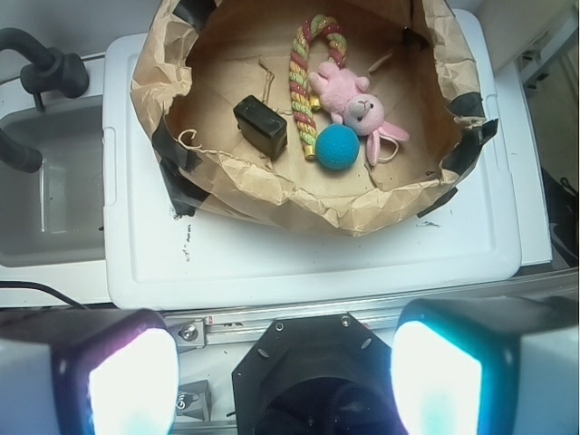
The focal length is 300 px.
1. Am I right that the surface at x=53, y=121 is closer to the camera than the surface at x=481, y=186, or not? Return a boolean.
False
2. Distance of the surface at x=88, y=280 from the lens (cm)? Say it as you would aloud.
Thirty centimetres.
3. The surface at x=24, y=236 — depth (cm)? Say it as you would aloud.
Thirty-four centimetres.
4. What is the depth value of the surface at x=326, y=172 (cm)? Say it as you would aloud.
Twenty-nine centimetres.
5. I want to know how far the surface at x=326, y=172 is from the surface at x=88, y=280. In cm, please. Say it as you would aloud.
Twenty-seven centimetres.
